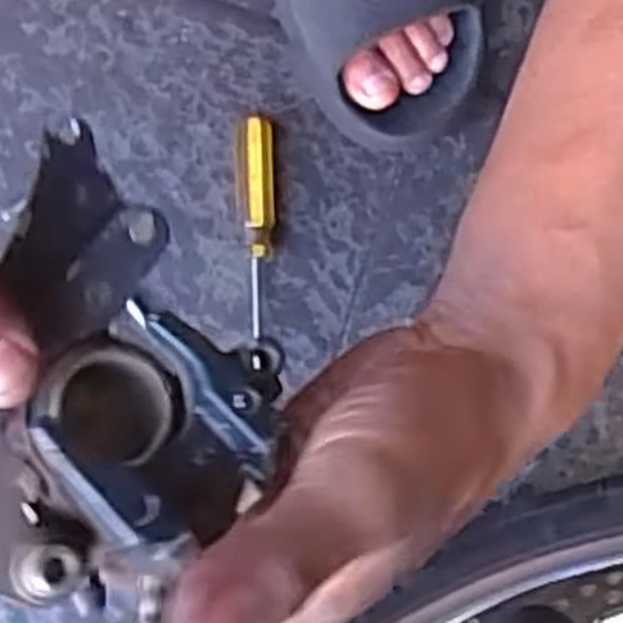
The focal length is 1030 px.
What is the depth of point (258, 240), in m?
0.598
